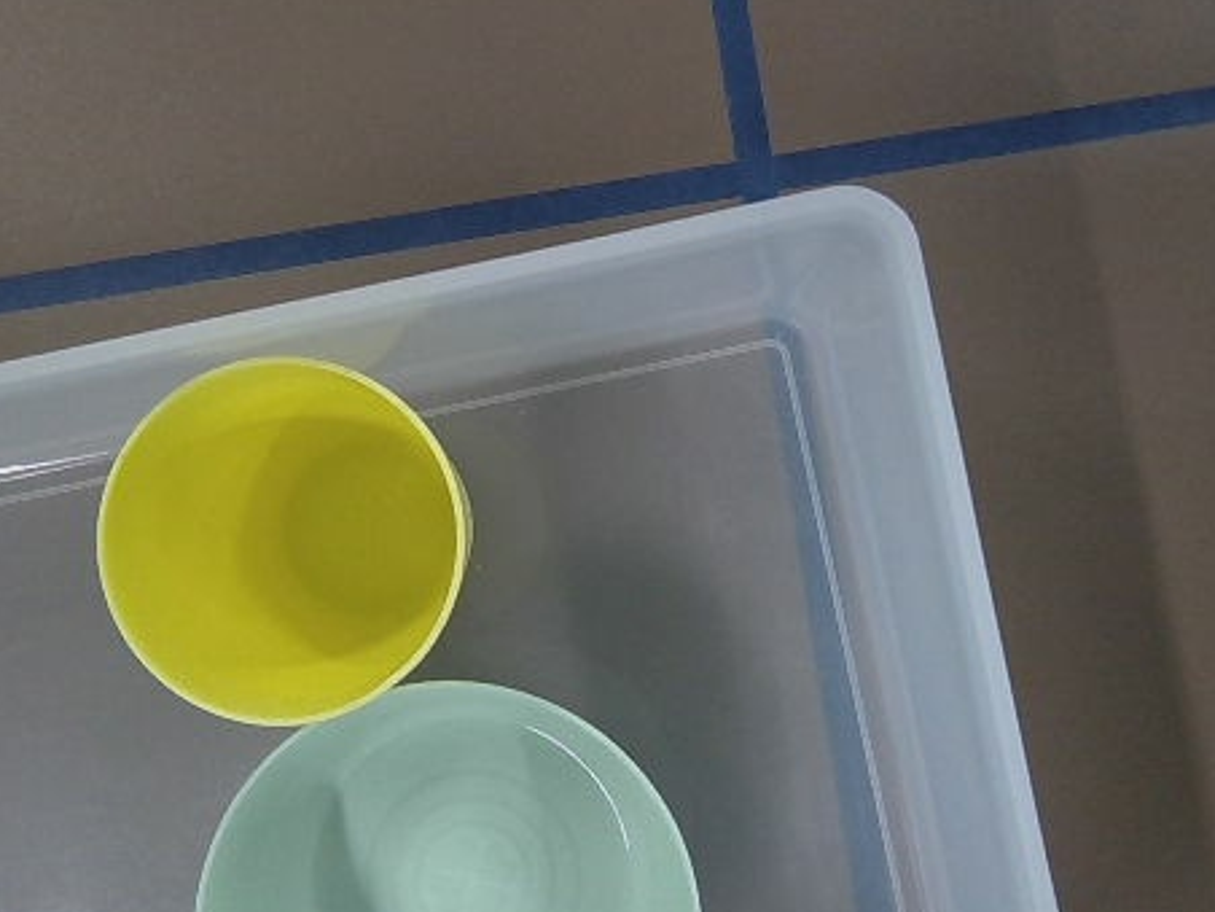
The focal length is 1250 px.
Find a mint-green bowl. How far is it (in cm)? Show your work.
Location: (447, 907)
Opposite edges: (200, 893), (694, 893)
Apparent span = 694 - 200 = 494 px
True span ~ 12.2 cm
Depth = focal length * true span / apparent span = 1250 * 12.2 / 494 = 30.9 cm
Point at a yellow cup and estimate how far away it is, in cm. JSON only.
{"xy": [286, 531], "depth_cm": 33.2}
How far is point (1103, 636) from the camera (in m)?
0.341
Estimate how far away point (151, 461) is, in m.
0.273
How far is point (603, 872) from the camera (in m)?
0.331
